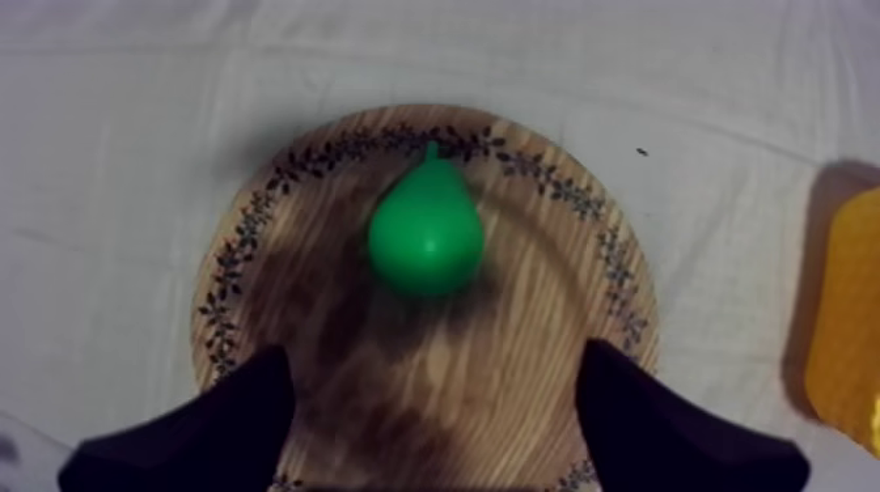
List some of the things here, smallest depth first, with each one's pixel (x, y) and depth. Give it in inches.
green toy pear: [426, 234], 10.2 in
yellow object: [842, 378], 10.7 in
round wooden plate: [474, 387], 12.5 in

